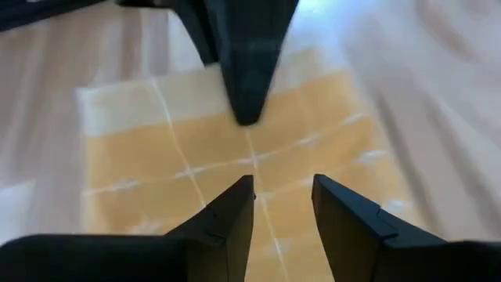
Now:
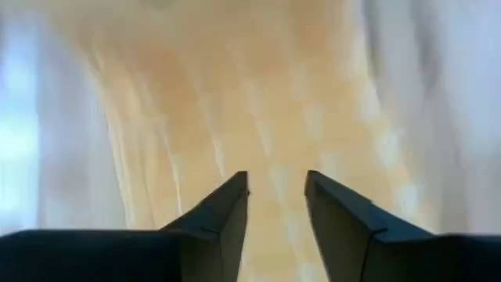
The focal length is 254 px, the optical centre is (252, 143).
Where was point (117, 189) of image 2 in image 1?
out of view
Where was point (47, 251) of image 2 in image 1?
on the gripper
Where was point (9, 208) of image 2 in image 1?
out of view
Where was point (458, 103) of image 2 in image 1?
out of view
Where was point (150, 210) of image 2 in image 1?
out of view
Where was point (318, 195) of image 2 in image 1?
on the gripper
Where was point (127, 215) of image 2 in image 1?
out of view
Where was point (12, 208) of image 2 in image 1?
out of view
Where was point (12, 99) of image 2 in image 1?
out of view
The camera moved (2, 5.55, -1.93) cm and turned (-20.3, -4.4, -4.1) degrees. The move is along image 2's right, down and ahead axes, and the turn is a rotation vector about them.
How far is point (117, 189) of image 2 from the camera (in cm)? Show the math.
Same point in image 1: out of view, so can't triangulate
Depth by eye ≈ 19.0 cm
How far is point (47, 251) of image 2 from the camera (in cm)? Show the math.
Same point in image 1: it moves with the camera, so can't triangulate
Depth by eye ≈ 3.6 cm
